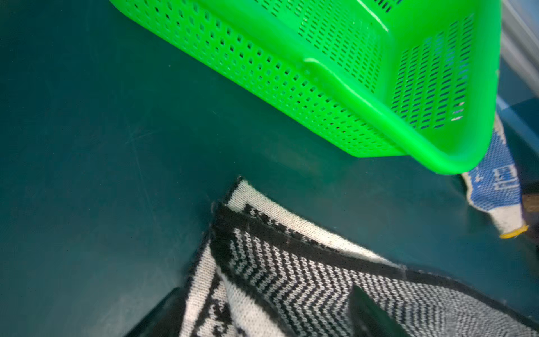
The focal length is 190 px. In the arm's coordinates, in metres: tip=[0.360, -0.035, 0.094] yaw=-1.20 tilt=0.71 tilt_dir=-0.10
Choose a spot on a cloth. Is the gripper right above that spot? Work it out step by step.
Cloth: pixel (276, 273)
Where the gripper would land: (235, 255)
Gap right in the picture ≈ 0.038 m
Gap up in the picture ≈ -0.018 m
Picture right, in the arm's axes = (cos(yaw), sin(yaw)) = (cos(-1.20), sin(-1.20)) = (0.362, -0.932)
Picture up, in the arm's axes = (-sin(yaw), cos(yaw)) = (0.932, 0.362)
Move = gap right × picture right + gap up × picture up = 0.038 × (0.362, -0.932) + (-0.018) × (0.932, 0.362) = (-0.003, -0.042) m
Target = tip + move = (0.360, -0.035) + (-0.003, -0.042) = (0.357, -0.077) m
Length of the move = √((-0.003)² + (-0.042)²) = 0.042 m
Lined up (within 0.02 m)? 0.042 ≥ 0.02, so no
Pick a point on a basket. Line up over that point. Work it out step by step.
Basket: pixel (380, 72)
Where the gripper would land: (235, 255)
Gap right in the picture ≈ 0.189 m
Gap up in the picture ≈ 0.205 m
Picture right, in the arm's axes = (cos(yaw), sin(yaw)) = (cos(-1.20), sin(-1.20)) = (0.362, -0.932)
Picture up, in the arm's axes = (-sin(yaw), cos(yaw)) = (0.932, 0.362)
Move = gap right × picture right + gap up × picture up = 0.189 × (0.362, -0.932) + 0.205 × (0.932, 0.362) = (0.259, -0.102) m
Target = tip + move = (0.360, -0.035) + (0.259, -0.102) = (0.619, -0.137) m
Length of the move = √(0.259² + (-0.102)²) = 0.278 m
Lined up to begin with (within 0.02 m)? 0.278 ≥ 0.02, so no
